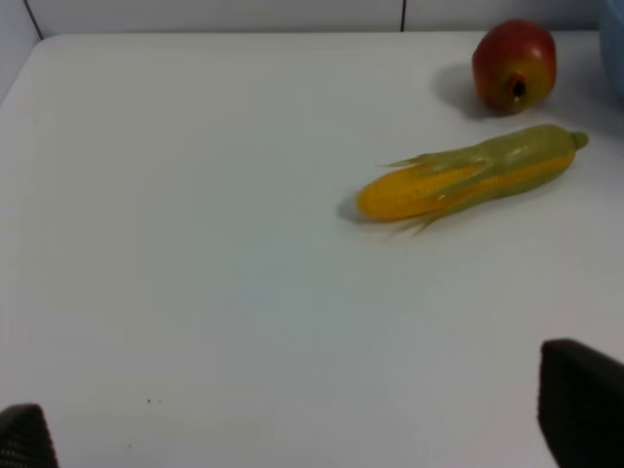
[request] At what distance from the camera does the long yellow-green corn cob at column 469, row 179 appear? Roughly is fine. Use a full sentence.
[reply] The z-distance from the camera to the long yellow-green corn cob at column 469, row 179 is 0.42 m.
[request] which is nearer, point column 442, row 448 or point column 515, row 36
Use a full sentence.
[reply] Between point column 515, row 36 and point column 442, row 448, the nearer to the camera turns out to be point column 442, row 448.
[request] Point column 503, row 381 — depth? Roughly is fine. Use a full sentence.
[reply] Along the camera's viewing axis, point column 503, row 381 is 0.35 m out.
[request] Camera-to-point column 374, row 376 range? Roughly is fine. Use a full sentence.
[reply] The distance between the lens and point column 374, row 376 is 0.36 m.
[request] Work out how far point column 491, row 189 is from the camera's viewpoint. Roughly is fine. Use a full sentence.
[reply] Point column 491, row 189 has a depth from the camera of 0.43 m.
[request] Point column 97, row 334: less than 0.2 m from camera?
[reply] No
